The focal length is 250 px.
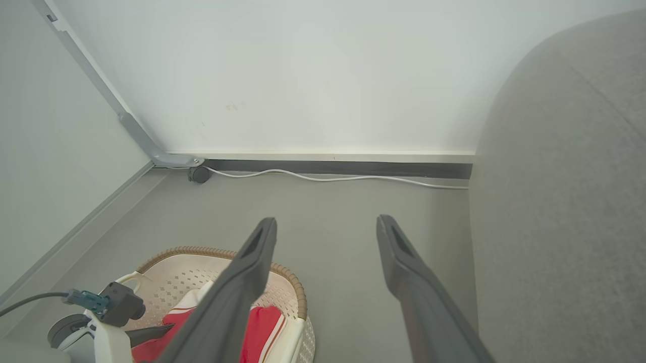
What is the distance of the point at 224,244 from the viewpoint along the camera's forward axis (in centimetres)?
60.5

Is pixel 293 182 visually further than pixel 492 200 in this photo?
Yes

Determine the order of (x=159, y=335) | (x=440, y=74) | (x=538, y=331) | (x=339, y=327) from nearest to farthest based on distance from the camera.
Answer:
(x=538, y=331) < (x=159, y=335) < (x=339, y=327) < (x=440, y=74)

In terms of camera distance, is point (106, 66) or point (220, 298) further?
point (106, 66)

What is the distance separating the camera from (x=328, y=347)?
393 millimetres

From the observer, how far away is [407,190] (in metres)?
0.614

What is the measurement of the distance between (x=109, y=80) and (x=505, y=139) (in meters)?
0.995

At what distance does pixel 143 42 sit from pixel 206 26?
0.672ft

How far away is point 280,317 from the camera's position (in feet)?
1.361

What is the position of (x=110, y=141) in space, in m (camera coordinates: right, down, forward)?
(-0.645, -0.176, 0.756)

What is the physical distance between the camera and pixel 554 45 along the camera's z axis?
0.802 ft

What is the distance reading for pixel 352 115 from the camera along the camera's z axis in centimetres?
58.1

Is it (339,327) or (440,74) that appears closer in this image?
(339,327)

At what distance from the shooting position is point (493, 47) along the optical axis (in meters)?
0.404

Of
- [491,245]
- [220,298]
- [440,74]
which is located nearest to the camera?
[220,298]

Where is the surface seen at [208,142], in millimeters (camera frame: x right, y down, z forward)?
(-362, -181, 810)

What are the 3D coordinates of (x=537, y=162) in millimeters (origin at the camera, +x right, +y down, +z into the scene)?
(171, -28, 187)

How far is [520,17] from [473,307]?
0.459m

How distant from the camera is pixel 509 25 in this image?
0.377m

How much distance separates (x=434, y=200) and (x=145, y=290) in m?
0.590

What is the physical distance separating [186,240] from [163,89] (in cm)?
43.2

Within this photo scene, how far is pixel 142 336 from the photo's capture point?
31.4cm

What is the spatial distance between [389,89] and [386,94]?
1.2cm
